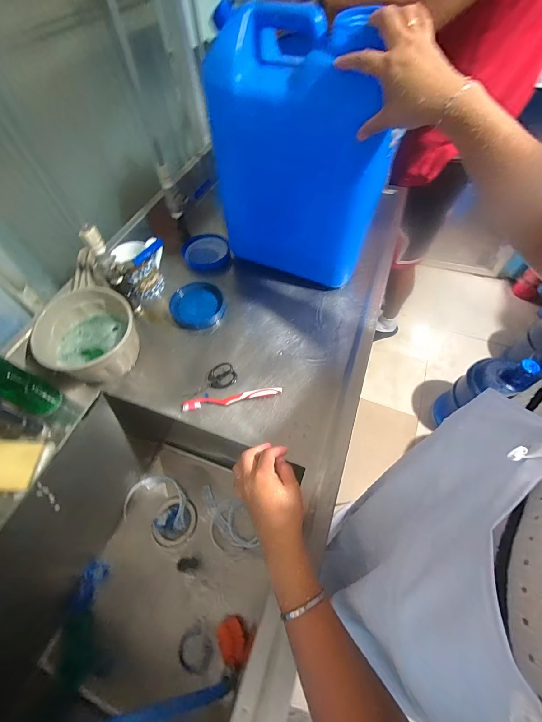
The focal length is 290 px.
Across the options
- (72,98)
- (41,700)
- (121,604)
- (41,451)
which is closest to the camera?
(41,451)

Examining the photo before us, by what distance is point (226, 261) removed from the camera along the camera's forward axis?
745 mm

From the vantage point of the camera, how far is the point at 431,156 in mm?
857

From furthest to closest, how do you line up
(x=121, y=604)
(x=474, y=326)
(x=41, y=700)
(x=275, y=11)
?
1. (x=474, y=326)
2. (x=121, y=604)
3. (x=41, y=700)
4. (x=275, y=11)

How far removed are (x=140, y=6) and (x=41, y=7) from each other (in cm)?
24.0

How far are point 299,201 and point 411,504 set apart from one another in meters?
0.522

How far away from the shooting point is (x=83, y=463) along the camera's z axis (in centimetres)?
77.6

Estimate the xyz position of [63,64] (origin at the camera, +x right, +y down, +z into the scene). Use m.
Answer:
(-0.574, -0.818, 0.803)

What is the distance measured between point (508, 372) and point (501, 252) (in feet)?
3.725

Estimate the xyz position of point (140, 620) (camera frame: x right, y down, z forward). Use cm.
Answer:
(-31.0, 61.5, 69.1)

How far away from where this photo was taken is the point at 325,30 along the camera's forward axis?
411 mm

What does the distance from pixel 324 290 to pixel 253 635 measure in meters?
0.812

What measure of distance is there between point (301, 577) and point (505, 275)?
89.97 inches

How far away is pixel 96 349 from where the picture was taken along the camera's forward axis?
559mm

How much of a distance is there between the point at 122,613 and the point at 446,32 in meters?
1.525

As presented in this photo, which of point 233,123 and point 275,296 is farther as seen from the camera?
point 275,296

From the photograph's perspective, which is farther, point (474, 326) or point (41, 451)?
point (474, 326)

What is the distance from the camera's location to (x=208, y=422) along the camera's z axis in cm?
53.5

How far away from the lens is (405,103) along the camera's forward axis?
35.0cm

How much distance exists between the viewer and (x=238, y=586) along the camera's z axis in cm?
71.3

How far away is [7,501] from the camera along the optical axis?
51.1 centimetres

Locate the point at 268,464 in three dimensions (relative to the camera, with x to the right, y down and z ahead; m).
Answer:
(-0.003, 0.135, 0.380)

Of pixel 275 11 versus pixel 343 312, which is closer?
pixel 275 11
